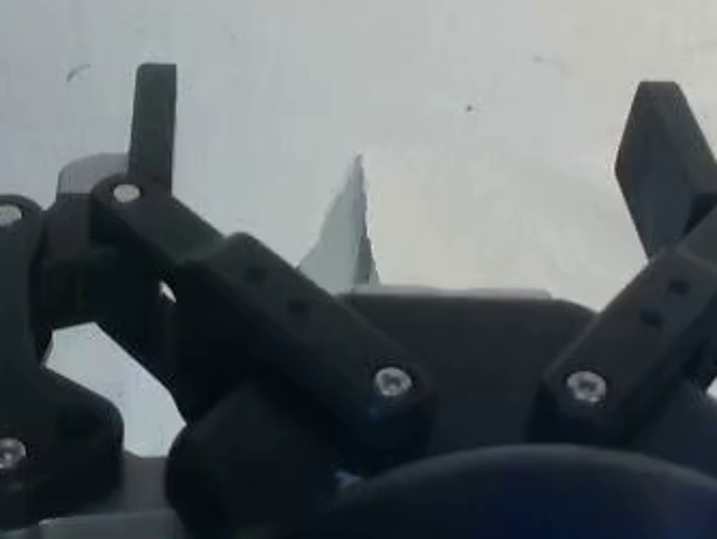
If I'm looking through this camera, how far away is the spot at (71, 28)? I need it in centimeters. It's 62.8 cm away.
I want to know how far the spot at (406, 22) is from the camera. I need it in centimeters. The depth is 63.3 cm.
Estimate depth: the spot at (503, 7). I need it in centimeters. Depth: 63.0 cm.
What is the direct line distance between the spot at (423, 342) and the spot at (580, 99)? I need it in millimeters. The distance is about 540 mm.
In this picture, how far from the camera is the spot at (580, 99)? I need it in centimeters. Somewhere near 67.0 cm.
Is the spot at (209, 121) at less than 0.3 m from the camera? No.
